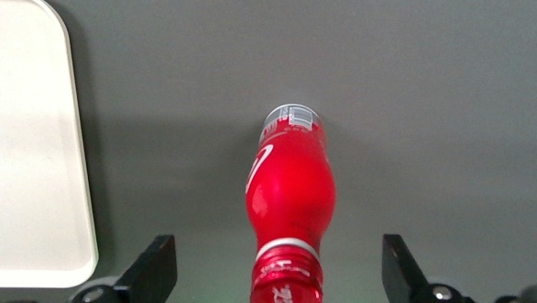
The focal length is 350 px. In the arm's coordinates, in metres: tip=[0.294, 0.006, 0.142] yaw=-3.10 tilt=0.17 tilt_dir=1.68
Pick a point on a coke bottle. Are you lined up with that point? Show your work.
Coke bottle: pixel (288, 211)
Spot straight below the gripper: (275, 241)
Gap right in the picture: about 0.006 m
Gap up in the picture: about 0.010 m
Picture right, in the arm's axes = (cos(yaw), sin(yaw)) = (cos(-3.10), sin(-3.10)) = (-0.999, -0.042)
Picture up, in the arm's axes = (-sin(yaw), cos(yaw)) = (0.042, -0.999)
Move = gap right * picture right + gap up * picture up = 0.006 * (-0.999, -0.042) + 0.010 * (0.042, -0.999) = (-0.006, -0.010) m
Target = tip + move = (0.294, 0.006) + (-0.006, -0.010) = (0.288, -0.004) m
Distance to move = sqrt((-0.006)^2 + (-0.010)^2) = 0.012 m
Lined up (within 0.02 m)? 0.012 < 0.02, so yes
